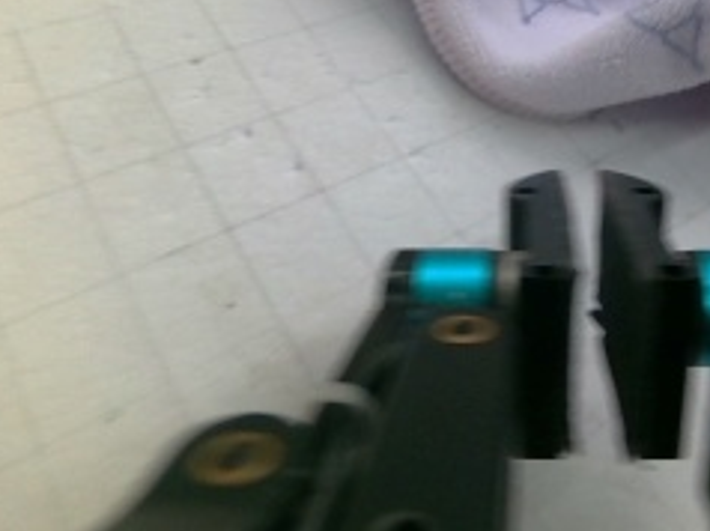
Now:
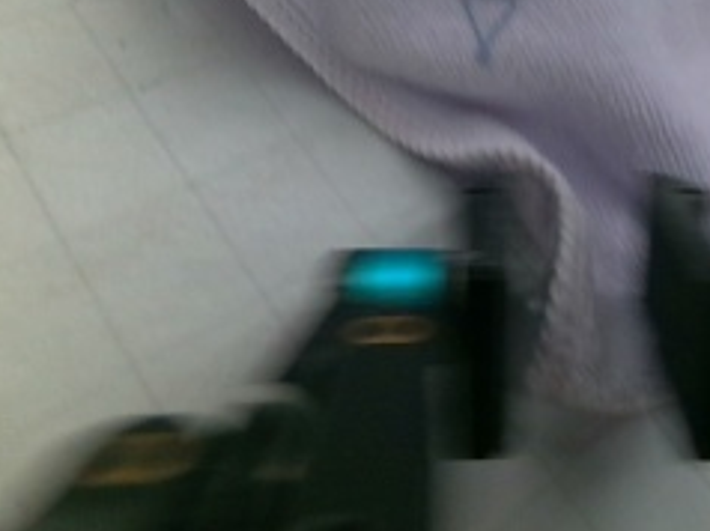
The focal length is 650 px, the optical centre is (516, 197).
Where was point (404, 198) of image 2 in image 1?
hidden
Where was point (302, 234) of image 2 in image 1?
hidden
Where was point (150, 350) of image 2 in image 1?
hidden
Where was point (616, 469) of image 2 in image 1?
out of view
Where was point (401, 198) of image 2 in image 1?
hidden
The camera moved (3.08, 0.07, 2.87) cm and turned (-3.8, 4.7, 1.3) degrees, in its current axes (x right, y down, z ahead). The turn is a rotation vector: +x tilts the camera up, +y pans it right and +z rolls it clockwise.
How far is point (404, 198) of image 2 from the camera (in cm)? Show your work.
Same point in image 1: hidden, so can't triangulate
Estimated depth ≈ 11.5 cm
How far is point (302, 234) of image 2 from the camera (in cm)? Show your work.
Same point in image 1: hidden, so can't triangulate
Estimated depth ≈ 10.9 cm
